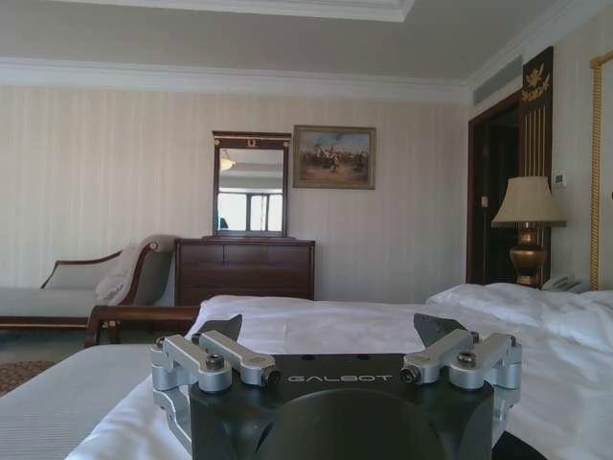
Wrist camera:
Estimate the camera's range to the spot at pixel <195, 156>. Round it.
about 360 cm
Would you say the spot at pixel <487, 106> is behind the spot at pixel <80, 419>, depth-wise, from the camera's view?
yes
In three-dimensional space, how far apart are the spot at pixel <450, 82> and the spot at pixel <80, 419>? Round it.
about 401 cm
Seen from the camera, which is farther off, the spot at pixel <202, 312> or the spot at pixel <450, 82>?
the spot at pixel <450, 82>
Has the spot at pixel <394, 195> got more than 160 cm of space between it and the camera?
yes
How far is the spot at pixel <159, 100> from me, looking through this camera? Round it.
about 358 cm
